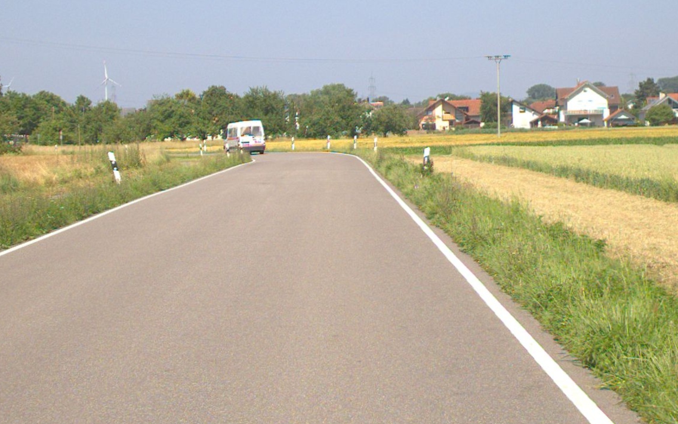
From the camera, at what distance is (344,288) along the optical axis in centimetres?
1865

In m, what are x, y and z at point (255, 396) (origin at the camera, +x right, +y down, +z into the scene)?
(-0.46, 1.01, 11.28)

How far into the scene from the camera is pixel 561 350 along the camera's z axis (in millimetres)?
13799

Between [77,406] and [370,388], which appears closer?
[77,406]

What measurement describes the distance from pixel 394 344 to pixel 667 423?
13.3 ft

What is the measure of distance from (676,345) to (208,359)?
9.76ft

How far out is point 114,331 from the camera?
15020mm

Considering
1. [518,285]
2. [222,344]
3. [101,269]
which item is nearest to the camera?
[222,344]

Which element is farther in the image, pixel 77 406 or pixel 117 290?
pixel 117 290

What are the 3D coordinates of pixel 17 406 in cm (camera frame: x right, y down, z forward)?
(-172, 103, 1099)

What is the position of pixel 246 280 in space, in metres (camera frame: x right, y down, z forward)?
(-0.88, 0.64, 19.32)

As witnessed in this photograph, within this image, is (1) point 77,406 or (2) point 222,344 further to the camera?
(2) point 222,344

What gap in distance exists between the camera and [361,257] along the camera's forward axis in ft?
74.5

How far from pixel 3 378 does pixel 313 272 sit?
8.01 metres

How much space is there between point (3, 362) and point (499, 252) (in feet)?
33.2

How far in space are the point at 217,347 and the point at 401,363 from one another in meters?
1.49

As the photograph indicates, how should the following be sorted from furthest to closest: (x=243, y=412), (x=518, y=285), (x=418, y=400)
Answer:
1. (x=518, y=285)
2. (x=418, y=400)
3. (x=243, y=412)

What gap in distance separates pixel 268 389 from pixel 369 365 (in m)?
1.21

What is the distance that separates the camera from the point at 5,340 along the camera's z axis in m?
14.7

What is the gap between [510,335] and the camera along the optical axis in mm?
14723

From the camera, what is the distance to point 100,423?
1039cm

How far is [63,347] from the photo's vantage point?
14.1 m

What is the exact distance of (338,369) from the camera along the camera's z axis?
1249 cm
